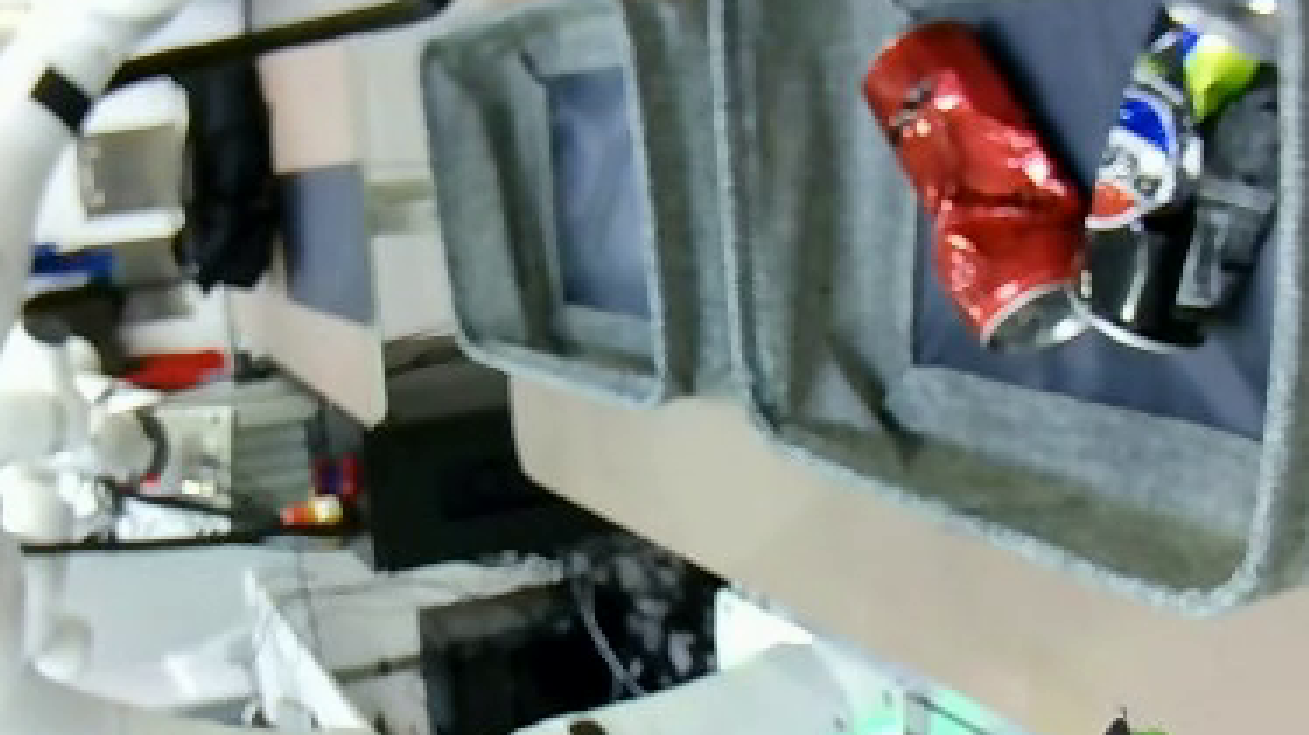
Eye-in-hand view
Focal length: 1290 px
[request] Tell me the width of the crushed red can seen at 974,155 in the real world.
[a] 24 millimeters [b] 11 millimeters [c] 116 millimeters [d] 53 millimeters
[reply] d
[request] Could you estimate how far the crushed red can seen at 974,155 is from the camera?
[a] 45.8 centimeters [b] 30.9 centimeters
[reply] a
